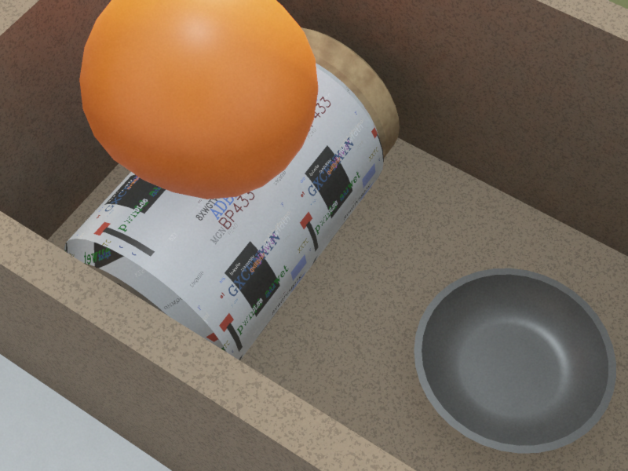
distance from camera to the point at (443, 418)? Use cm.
39.3 cm
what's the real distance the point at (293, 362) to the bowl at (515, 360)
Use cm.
9.1 cm
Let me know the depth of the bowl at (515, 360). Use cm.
40.1 cm
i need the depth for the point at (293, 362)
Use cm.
40.5 cm
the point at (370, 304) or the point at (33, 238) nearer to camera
the point at (33, 238)
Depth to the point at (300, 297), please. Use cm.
42.1 cm
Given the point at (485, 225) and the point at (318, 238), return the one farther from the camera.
the point at (485, 225)
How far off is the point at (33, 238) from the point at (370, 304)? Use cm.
16.5 cm
